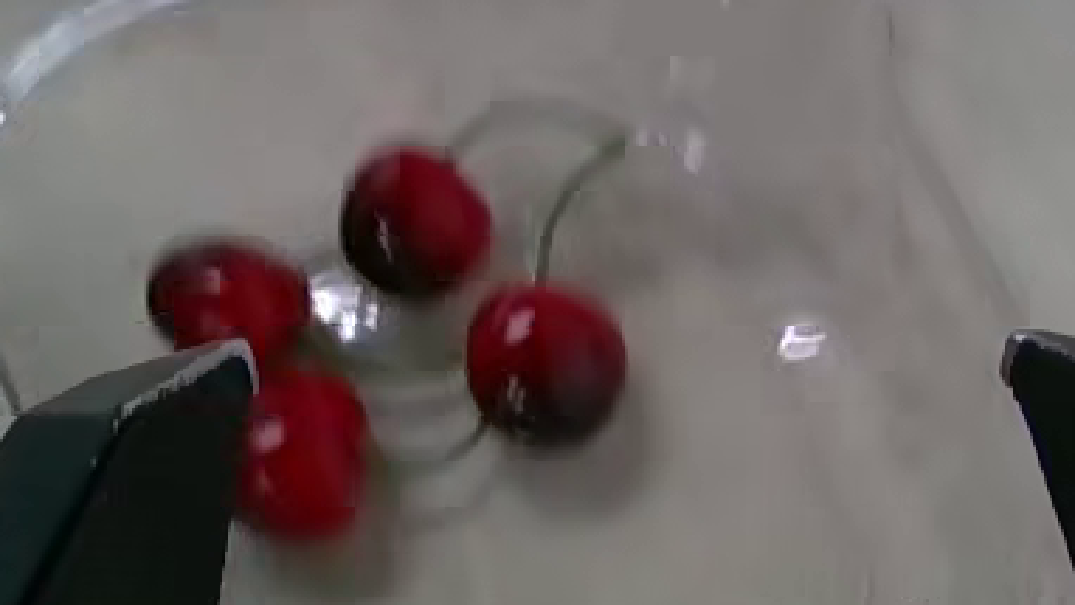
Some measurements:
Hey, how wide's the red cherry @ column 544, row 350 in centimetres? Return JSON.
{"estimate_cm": 2.9}

